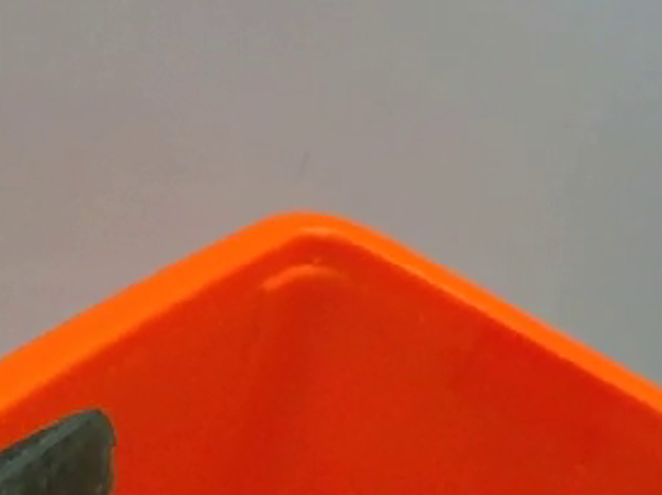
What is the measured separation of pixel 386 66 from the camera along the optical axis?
612 millimetres

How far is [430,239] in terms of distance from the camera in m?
0.71

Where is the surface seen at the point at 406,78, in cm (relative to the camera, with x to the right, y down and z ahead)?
(5.0, -10.8, 62.2)

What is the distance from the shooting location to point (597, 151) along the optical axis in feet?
2.35

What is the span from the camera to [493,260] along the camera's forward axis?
29.34 inches

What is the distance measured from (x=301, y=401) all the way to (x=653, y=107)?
0.38 metres

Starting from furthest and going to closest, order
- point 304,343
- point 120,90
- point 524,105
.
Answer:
point 524,105, point 120,90, point 304,343

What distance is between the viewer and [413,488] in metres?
0.50

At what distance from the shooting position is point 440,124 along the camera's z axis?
0.65 meters

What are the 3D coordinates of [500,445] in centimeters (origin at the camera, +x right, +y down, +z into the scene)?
(8.5, 9.9, 46.4)

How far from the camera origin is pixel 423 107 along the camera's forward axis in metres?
0.64

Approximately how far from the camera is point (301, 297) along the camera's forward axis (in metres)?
0.48

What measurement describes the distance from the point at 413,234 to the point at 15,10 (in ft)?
1.01

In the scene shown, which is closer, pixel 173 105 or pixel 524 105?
pixel 173 105

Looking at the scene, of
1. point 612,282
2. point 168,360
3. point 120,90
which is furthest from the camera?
point 612,282

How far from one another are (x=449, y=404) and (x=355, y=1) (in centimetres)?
25.2

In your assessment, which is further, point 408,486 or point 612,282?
point 612,282

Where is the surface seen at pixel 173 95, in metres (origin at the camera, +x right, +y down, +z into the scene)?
(-0.090, -0.088, 0.575)

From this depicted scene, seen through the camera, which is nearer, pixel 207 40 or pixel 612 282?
pixel 207 40

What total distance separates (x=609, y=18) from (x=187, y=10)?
11.35 inches

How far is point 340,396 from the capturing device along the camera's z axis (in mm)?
501

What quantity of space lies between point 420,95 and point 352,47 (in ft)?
0.20

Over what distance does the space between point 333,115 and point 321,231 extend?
0.537 ft
